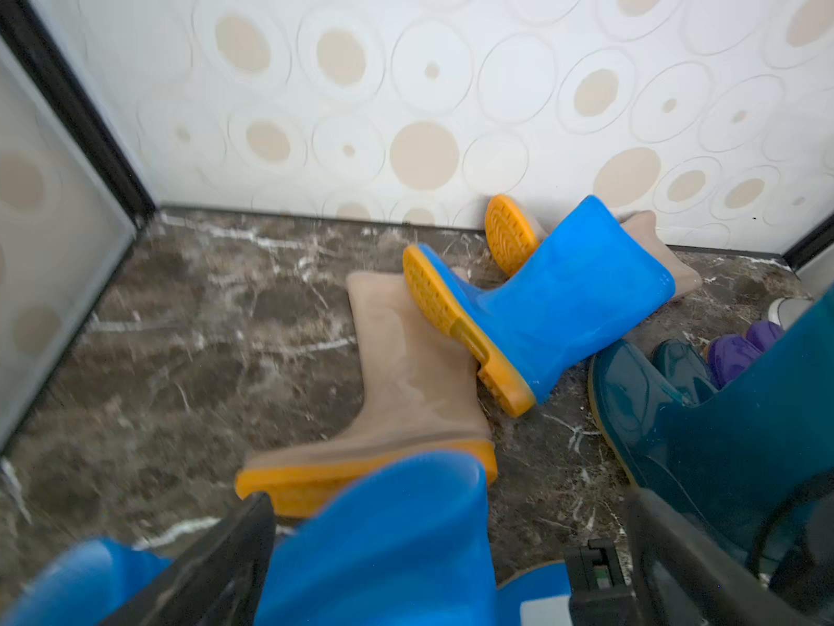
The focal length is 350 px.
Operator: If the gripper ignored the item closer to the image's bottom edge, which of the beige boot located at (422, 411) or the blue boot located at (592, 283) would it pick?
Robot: the blue boot
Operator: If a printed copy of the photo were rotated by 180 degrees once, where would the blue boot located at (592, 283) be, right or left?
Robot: left
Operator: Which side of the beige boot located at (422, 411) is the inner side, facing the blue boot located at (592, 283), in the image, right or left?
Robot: right
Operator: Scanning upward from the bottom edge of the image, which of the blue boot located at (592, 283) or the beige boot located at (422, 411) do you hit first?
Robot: the beige boot
